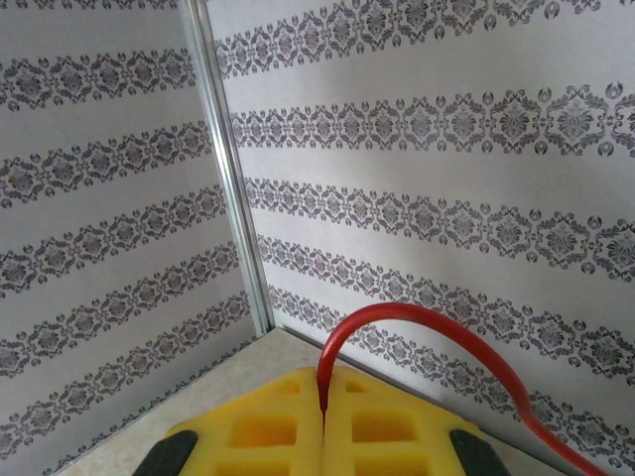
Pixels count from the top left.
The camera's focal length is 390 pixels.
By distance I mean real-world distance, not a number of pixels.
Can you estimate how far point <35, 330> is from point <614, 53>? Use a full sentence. A string stretched from point <614, 53> to point <35, 330> would measure 0.870 meters.
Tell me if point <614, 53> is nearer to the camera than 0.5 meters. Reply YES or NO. YES
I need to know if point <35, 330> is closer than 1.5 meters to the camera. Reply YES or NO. YES
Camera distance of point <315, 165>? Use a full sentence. In this image, the depth of point <315, 165> is roughly 0.687 meters.
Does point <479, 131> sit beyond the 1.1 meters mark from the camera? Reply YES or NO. NO
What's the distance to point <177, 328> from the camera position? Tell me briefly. The z-distance from the camera to point <177, 328> is 0.842 meters.
